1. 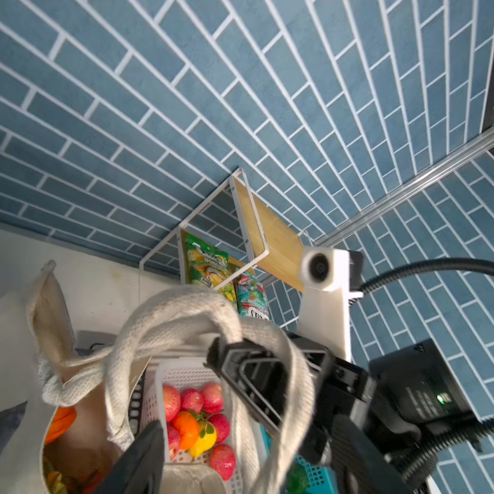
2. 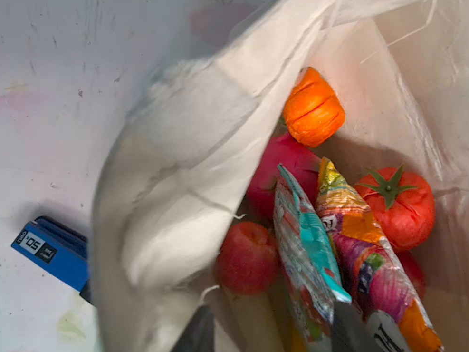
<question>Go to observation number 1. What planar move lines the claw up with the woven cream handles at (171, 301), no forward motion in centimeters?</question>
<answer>3.9 to the left, then 0.7 up</answer>
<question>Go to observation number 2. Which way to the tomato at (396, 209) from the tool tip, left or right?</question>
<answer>right</answer>
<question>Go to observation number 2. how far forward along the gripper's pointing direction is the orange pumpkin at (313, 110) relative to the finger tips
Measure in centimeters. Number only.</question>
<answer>20.8</answer>
